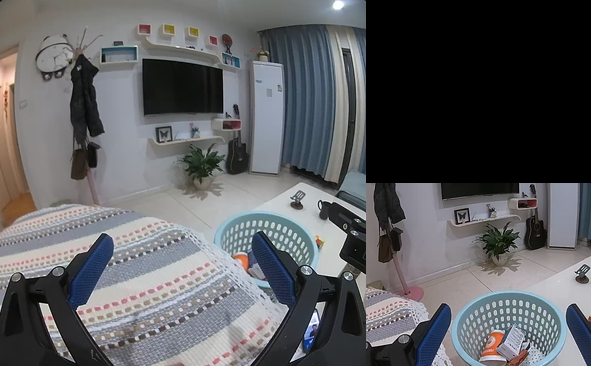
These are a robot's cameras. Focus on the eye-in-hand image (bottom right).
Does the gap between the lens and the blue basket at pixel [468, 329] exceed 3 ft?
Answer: No.
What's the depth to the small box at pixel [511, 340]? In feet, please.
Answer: 1.3 ft.
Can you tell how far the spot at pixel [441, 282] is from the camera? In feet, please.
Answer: 6.1 ft.
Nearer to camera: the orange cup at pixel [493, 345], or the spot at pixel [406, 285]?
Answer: The orange cup at pixel [493, 345].
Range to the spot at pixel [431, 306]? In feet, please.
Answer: 4.9 ft.
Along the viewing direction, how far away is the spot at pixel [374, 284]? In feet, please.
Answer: 4.9 ft.
